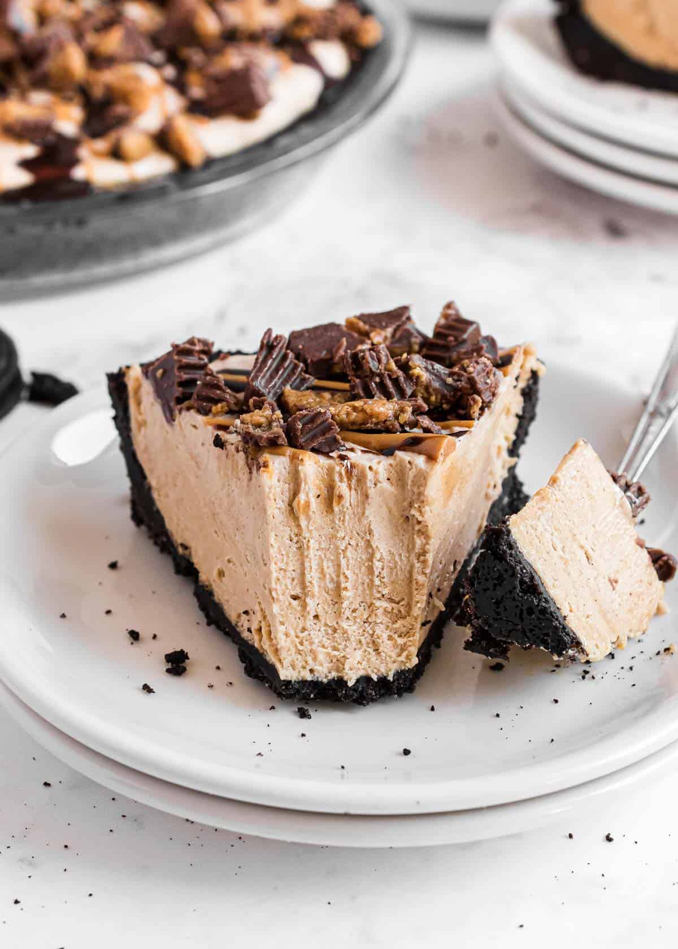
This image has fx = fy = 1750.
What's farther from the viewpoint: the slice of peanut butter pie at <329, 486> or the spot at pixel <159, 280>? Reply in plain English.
Measured from the camera, the farther of the slice of peanut butter pie at <329, 486> and the spot at pixel <159, 280> is the spot at pixel <159, 280>.
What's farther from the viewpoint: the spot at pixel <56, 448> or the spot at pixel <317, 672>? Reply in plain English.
Measured from the camera, the farther of the spot at pixel <56, 448> and the spot at pixel <317, 672> is the spot at pixel <56, 448>.
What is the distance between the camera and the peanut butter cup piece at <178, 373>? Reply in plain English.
The peanut butter cup piece at <178, 373> is at a depth of 0.450m.
